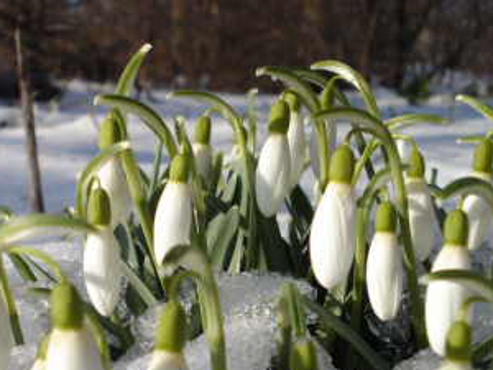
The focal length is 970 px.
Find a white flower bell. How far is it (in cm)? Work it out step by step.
Location: (444, 291)
Endpoints: (436, 352), (460, 211)
Size in the image = sqrt((460 - 436)**2 + (352 - 211)**2) = 143 px
True size ~ 2.6 cm
Distance from the camera = focal length * true size / size in the image = 970 * 2.6 / 143 = 17.6 cm
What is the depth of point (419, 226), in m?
0.196
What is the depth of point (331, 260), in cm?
17.9
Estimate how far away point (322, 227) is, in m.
0.180
